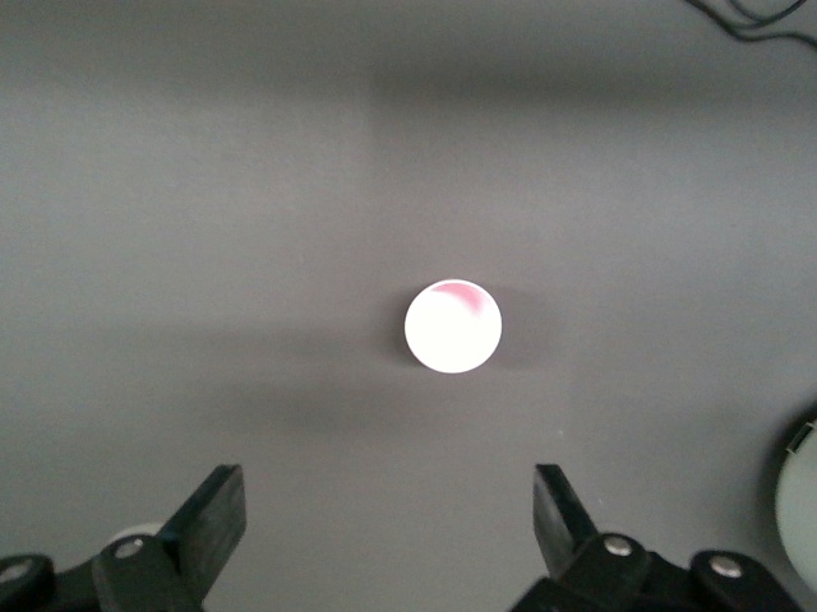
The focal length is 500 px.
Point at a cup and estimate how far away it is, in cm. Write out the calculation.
Position in the image: (453, 328)
Edges: (404, 326), (502, 326)
Size in the image = 502 − 404 = 98 px
Actual size ≈ 9.0 cm
Distance from the camera = focal length × actual size / size in the image = 500 × 9.0 / 98 = 45.9 cm
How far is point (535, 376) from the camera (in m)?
0.49
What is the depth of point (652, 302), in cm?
46.8
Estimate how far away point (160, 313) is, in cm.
49.7
